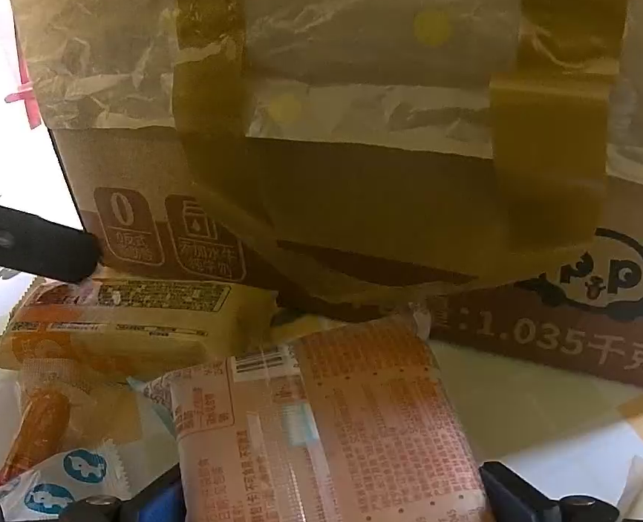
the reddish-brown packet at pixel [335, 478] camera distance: 12.6cm
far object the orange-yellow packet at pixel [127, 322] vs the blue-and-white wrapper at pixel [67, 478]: the orange-yellow packet
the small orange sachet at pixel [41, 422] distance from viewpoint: 18.3cm
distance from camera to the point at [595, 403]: 17.7cm
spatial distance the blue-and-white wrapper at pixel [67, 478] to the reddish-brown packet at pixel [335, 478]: 7.8cm
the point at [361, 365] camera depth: 15.5cm
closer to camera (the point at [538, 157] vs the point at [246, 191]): the point at [538, 157]
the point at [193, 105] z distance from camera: 17.7cm
